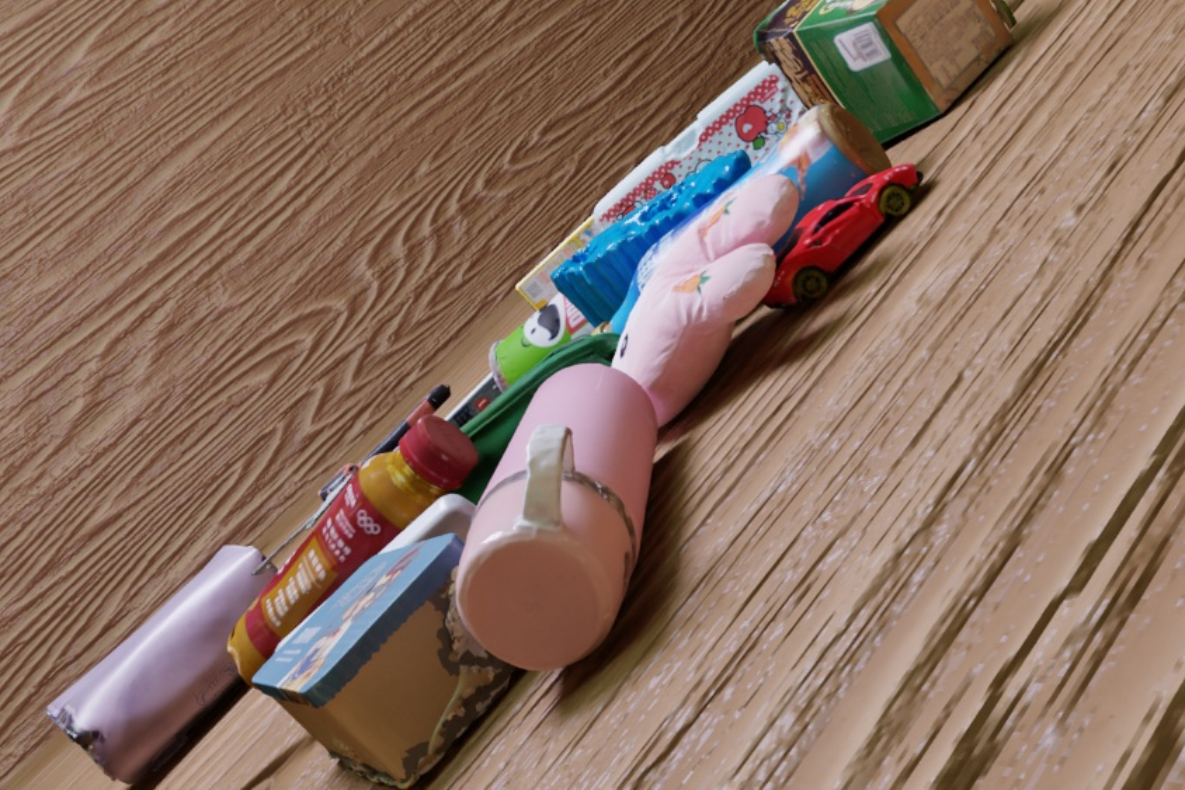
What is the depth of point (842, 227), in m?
0.654
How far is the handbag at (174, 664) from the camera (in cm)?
106.8
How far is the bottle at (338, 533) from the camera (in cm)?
70.9
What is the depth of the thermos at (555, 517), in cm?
53.1
